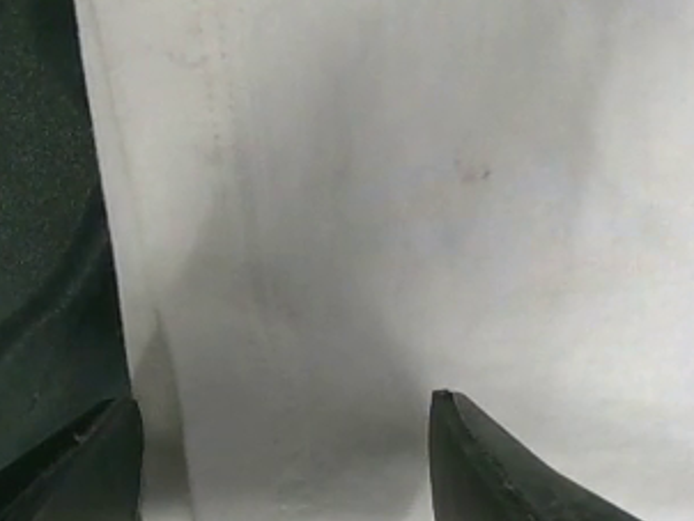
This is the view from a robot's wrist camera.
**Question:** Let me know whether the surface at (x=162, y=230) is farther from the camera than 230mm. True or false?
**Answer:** false

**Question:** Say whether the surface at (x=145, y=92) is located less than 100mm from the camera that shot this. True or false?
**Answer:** false

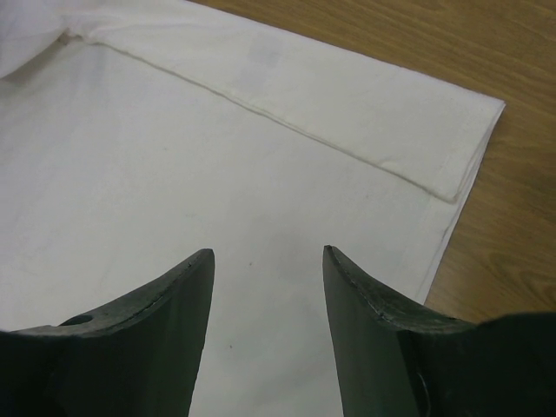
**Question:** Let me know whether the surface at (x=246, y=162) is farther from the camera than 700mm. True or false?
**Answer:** false

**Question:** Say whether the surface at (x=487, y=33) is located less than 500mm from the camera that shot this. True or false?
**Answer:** true

